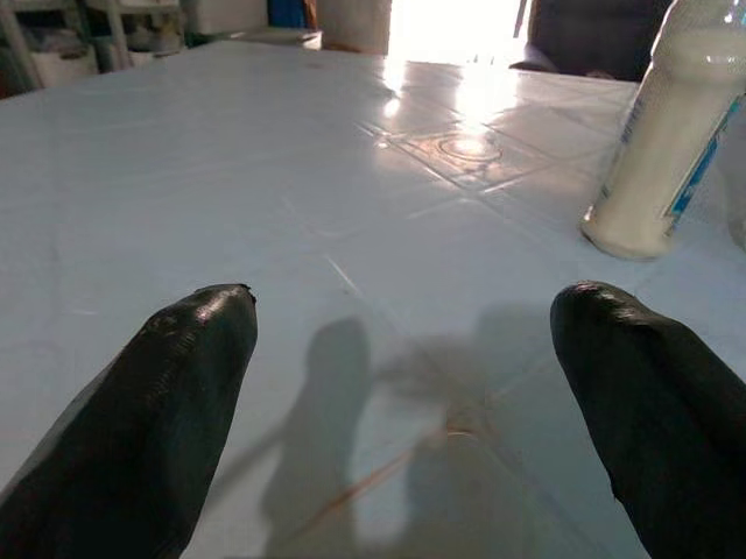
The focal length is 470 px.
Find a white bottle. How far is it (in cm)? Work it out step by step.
Pixel: (663, 141)
Edges: (630, 108), (717, 143)
Apparent span = sqrt((717 - 630)**2 + (143 - 108)**2) = 94 px
Actual span ~ 4.1 cm
Distance from the camera = focal length * actual span / apparent span = 470 * 4.1 / 94 = 20.5 cm
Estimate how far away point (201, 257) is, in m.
0.218
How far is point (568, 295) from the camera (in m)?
0.099
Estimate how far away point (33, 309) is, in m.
0.180
